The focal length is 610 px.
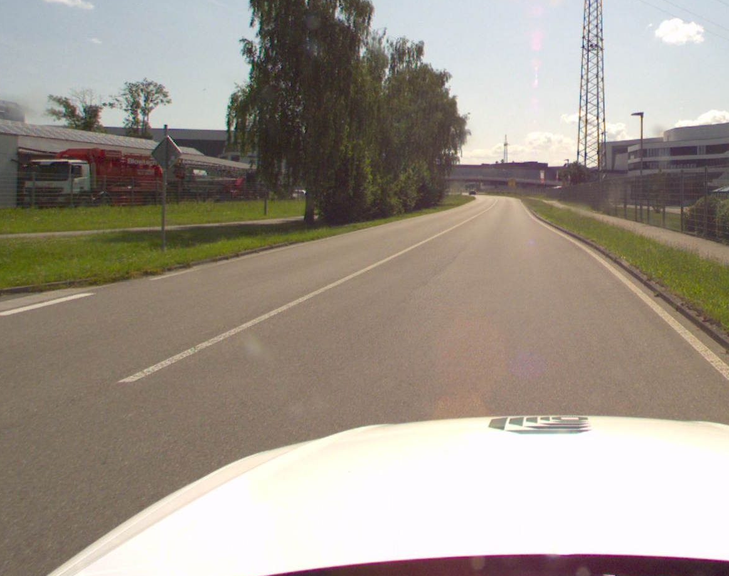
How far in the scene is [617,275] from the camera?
9973 mm

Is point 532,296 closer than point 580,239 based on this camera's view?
Yes

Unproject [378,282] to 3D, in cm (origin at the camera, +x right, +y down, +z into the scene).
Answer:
(31, -11, 1102)

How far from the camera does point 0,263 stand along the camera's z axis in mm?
14650

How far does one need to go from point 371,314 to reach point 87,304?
445 cm

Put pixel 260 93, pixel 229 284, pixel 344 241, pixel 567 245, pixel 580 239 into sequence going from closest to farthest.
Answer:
pixel 229 284 → pixel 567 245 → pixel 580 239 → pixel 344 241 → pixel 260 93

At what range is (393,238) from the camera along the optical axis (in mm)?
20789

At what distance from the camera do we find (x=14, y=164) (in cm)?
4083

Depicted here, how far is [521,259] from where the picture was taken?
1308 cm

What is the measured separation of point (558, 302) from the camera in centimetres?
798

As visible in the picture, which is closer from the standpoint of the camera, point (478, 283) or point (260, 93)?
point (478, 283)

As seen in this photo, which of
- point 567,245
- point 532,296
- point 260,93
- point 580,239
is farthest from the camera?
point 260,93

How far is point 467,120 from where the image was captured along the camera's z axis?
67.5m

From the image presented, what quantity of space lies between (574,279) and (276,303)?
4.61m

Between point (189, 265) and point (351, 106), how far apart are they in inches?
628

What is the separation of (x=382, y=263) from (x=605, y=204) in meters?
24.9

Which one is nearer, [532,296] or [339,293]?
[532,296]

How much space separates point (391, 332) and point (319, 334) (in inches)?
31.3

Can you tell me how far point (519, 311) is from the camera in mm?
7649

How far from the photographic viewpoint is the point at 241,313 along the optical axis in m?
8.93

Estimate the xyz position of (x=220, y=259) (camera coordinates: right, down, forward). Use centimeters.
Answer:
(-307, -71, 1530)

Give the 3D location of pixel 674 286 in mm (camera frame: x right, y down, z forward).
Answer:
(4231, 69, 7740)

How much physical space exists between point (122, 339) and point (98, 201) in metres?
35.0
